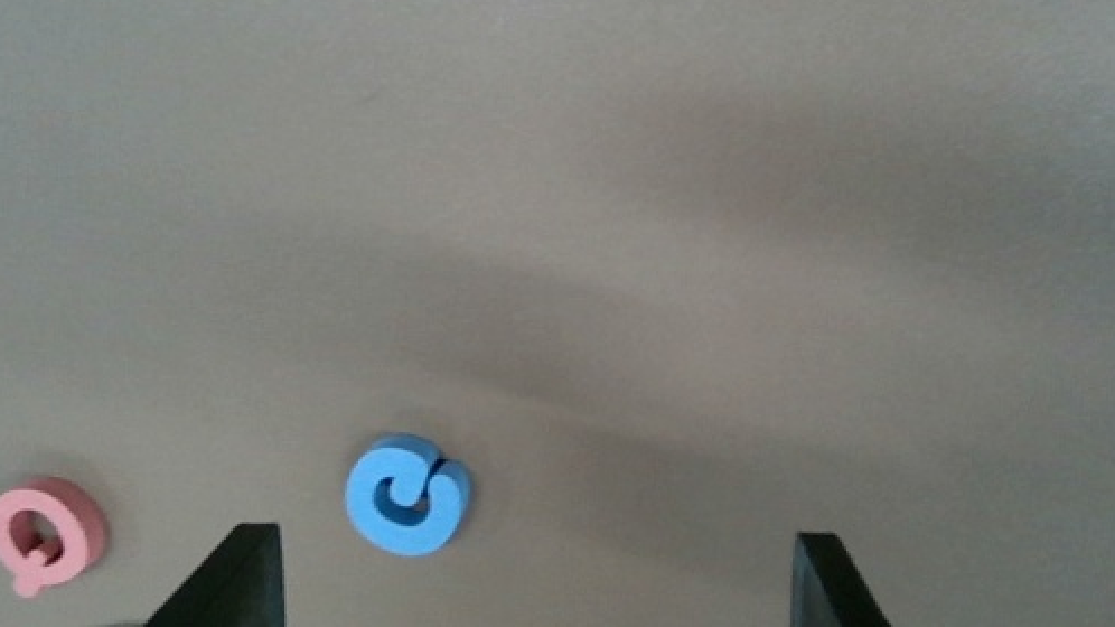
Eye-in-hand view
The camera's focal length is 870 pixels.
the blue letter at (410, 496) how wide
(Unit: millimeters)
roughly 32mm
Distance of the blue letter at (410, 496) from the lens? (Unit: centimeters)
It's 23.0cm away.
